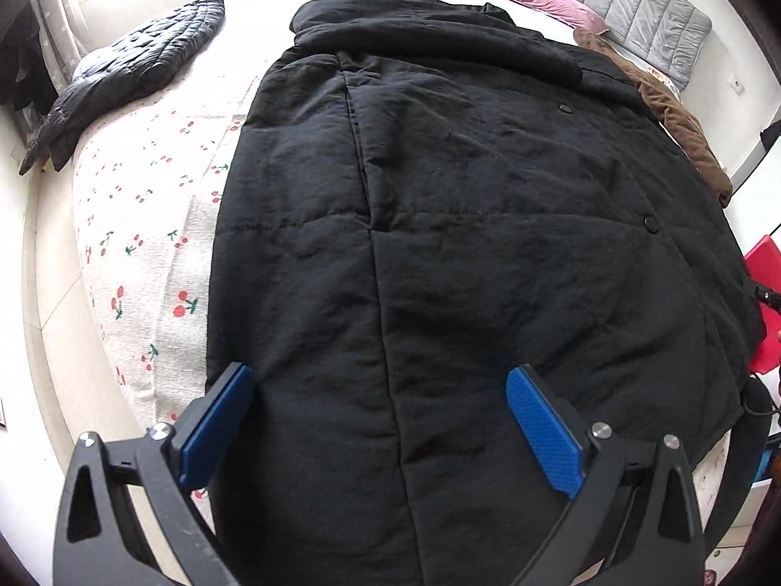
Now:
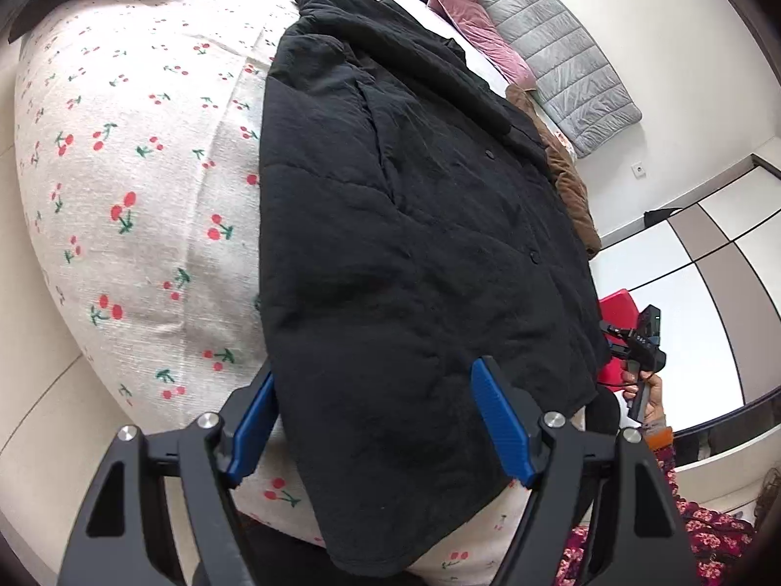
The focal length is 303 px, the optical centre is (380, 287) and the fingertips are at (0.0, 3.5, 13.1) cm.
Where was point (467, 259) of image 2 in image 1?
[515, 262]
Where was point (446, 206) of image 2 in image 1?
[481, 192]
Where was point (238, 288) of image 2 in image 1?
[197, 358]
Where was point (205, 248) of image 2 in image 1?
[169, 325]
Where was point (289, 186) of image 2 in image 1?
[232, 257]
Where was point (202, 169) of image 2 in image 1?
[174, 250]
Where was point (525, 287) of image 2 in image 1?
[630, 275]
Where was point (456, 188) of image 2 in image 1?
[500, 163]
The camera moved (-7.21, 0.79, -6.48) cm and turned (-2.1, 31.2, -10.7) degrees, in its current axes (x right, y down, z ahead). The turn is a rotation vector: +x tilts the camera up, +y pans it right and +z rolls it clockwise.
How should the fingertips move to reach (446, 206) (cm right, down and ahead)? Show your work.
Same point in image 1: (481, 192)
Lens distortion: small
Without the rotation = (481, 192) rotated by (2.1, -31.2, 10.7) degrees = (329, 188)
Disparity in x = 329 − 446 = -117 px
Pixels from centre = 329 − 380 = -51 px
Depth = (focal length × move right − pixels from centre × move ahead) ÷ disparity = (303 × (-7.21) − (-51) × (-6.48)) ÷ (-117) = (-2184.63 − 330.48) ÷ (-117) = -2515.11 ÷ (-117) = 21.5 cm
Right of the camera ≈ 4.9 cm
Down from the camera ≈ -6.1 cm
Offset = (right, down, depth) − fingertips = (4.9, -6.1, 21.5) − (0.0, 3.5, 13.1) = (4.9, -9.6, 8.4) cm
Between the fingers? no
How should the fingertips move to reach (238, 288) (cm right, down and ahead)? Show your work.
Same point in image 1: (197, 358)
Lens distortion: too large to triangulate
Depth ≈ 11.9 cm
Right of the camera ≈ -6.1 cm
Down from the camera ≈ 0.0 cm
Offset = (right, down, depth) − fingertips = (-6.1, 0.0, 11.9) − (0.0, 3.5, 13.1) = (-6.1, -3.5, -1.2) cm
Between the fingers? no
